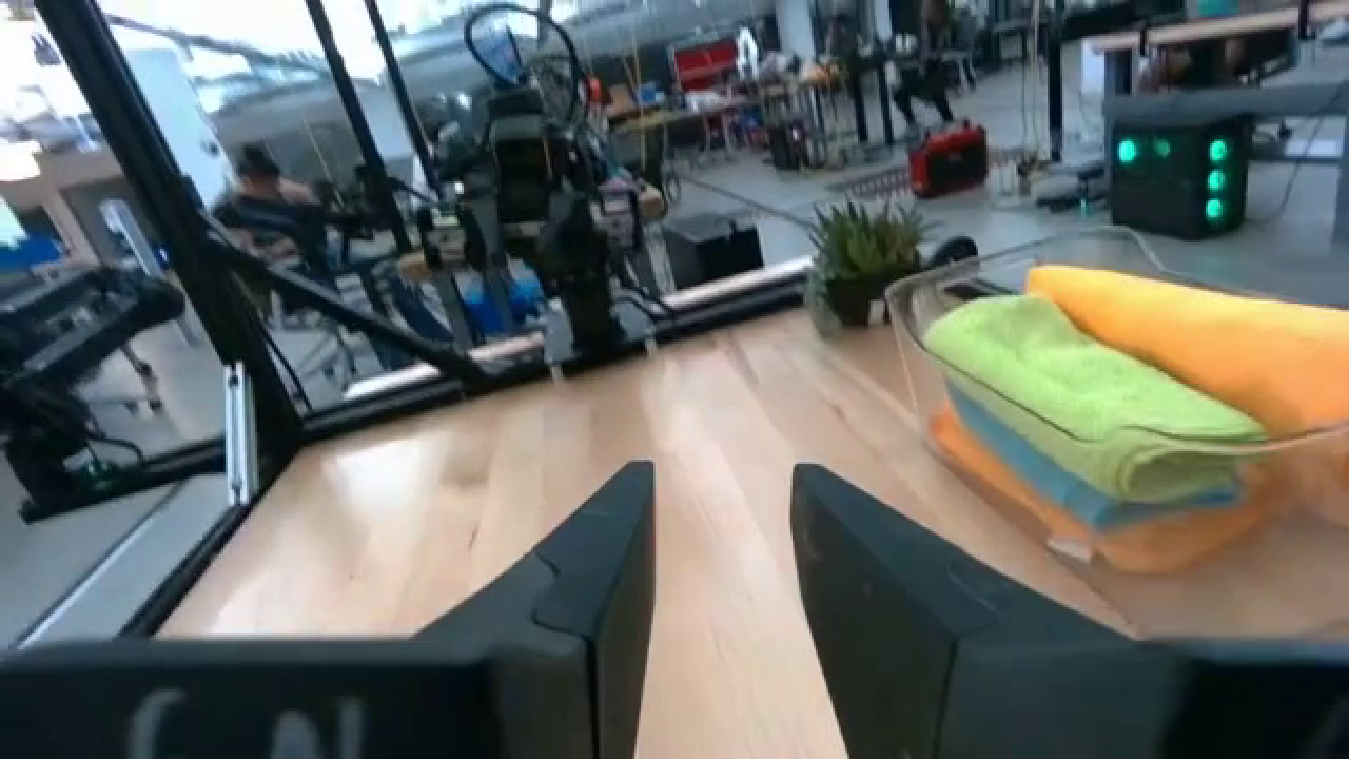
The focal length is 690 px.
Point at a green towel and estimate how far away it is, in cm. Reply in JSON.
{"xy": [1130, 431], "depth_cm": 28.5}
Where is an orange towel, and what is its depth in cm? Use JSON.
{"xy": [1154, 547], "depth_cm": 31.3}
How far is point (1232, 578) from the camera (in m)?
0.309
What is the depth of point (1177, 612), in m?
0.298
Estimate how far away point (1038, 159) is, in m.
3.562
